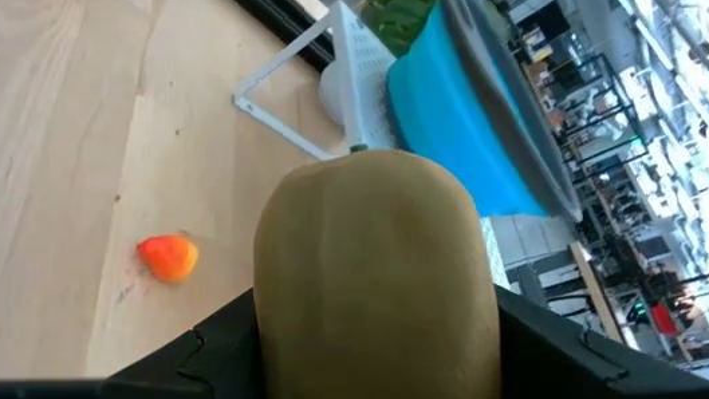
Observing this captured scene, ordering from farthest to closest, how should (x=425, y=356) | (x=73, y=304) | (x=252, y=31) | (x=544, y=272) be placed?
(x=544, y=272), (x=252, y=31), (x=73, y=304), (x=425, y=356)

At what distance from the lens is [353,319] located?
0.07 meters

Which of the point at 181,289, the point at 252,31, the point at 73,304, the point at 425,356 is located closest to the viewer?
the point at 425,356

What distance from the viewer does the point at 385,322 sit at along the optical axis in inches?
2.55

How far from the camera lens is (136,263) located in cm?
25.8

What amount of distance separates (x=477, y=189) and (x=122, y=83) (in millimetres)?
265

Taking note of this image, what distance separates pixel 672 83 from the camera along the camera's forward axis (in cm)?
454.9

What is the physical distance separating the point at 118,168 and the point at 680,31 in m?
5.64

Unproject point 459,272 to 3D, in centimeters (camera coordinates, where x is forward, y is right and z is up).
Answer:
(6.7, 1.6, -1.1)

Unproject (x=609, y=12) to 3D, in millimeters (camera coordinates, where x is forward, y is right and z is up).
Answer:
(4724, 2646, 1946)

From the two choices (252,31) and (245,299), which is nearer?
(245,299)

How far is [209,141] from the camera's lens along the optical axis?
1.187 ft

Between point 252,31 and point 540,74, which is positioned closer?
point 252,31

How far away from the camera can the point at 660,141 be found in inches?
180.55

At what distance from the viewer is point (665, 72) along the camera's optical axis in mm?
4571

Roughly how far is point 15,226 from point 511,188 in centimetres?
28.5

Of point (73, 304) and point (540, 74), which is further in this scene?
point (540, 74)

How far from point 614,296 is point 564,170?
2.68 m

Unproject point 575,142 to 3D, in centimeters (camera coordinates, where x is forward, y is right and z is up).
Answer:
(490.8, 241.9, 62.0)

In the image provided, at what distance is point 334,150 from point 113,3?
0.28 metres

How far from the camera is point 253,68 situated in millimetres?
465

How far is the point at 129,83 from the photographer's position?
0.32 metres

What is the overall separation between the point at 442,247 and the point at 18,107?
278 millimetres
